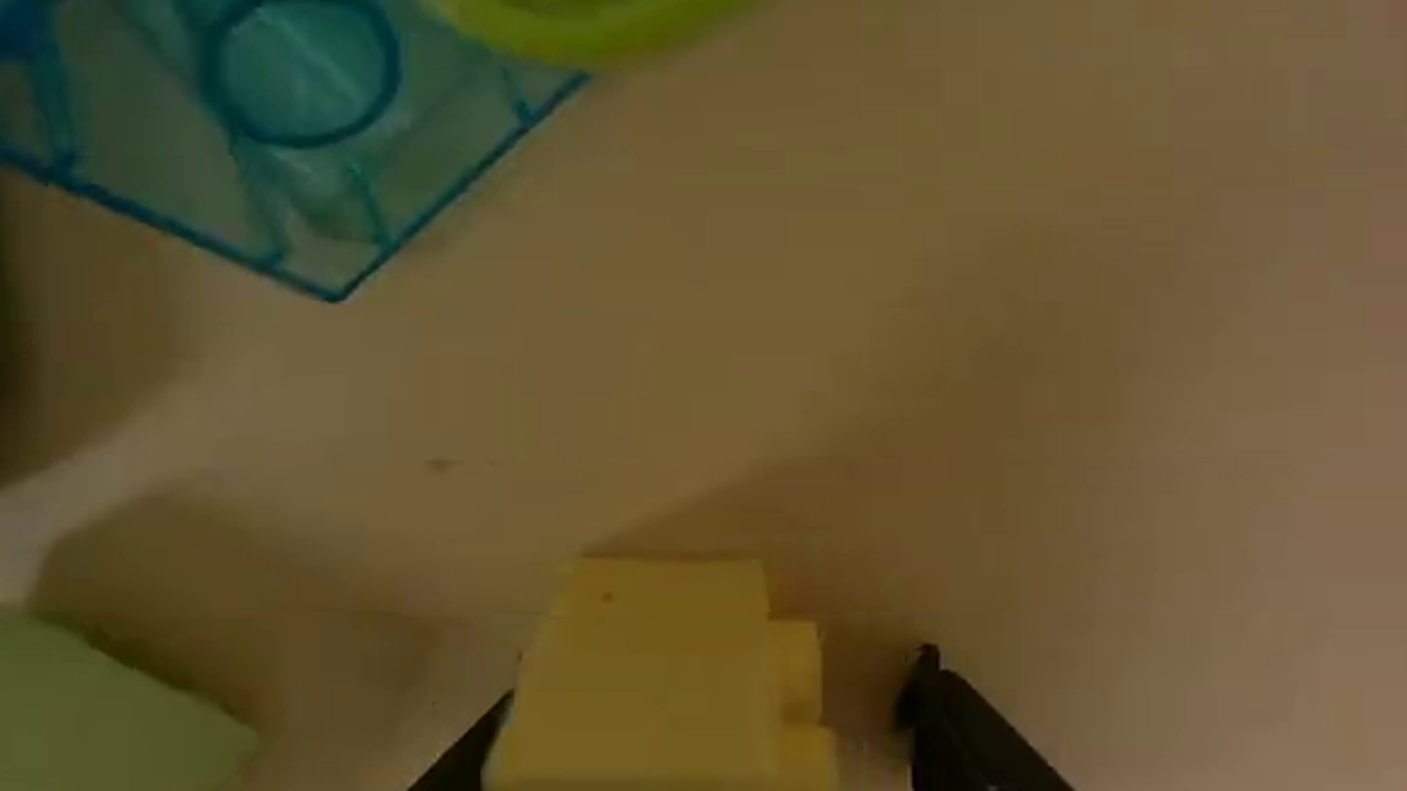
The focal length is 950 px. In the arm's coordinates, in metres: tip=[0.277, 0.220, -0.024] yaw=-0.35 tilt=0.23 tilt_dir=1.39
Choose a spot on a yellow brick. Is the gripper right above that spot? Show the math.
Yellow brick: at (639, 755)
Spot straight below the gripper: (735, 712)
Error right in the image ≈ -0.005 m
Error up in the image ≈ 0.016 m, ignoring height (the point only appears below the landing spot because of the viewpoint)
Image right, in the arm's axes = (cos(yaw), sin(yaw)) = (cos(-0.35), sin(-0.35)) = (0.939, -0.343)
Image up, in the arm's axes = (-sin(yaw), cos(yaw)) = (0.343, 0.939)
Move = error right × image right + error up × image up = -0.005 × (0.939, -0.343) + 0.016 × (0.343, 0.939) = (0.001, 0.017) m
Target = tip + move = (0.277, 0.220) + (0.001, 0.017) = (0.278, 0.237) m
Distance to move = √(0.001² + 0.017²) = 0.017 m
Lined up (within 0.02 m)? 0.017 < 0.02, so yes
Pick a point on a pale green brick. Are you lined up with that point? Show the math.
Pale green brick: at (78, 755)
Spot straight below the gripper: (735, 712)
Error right in the image ≈ -0.058 m
Error up in the image ≈ 0.004 m
Image right, in the arm's axes = (cos(yaw), sin(yaw)) = (cos(-0.35), sin(-0.35)) = (0.939, -0.343)
Image up, in the arm's axes = (-sin(yaw), cos(yaw)) = (0.343, 0.939)
Move = error right × image right + error up × image up = -0.058 × (0.939, -0.343) + 0.004 × (0.343, 0.939) = (-0.053, 0.024) m
Target = tip + move = (0.277, 0.220) + (-0.053, 0.024) = (0.224, 0.244) m
Distance to move = √((-0.053)² + 0.024²) = 0.058 m
Lined up (within 0.02 m)? 0.058 ≥ 0.02, so no
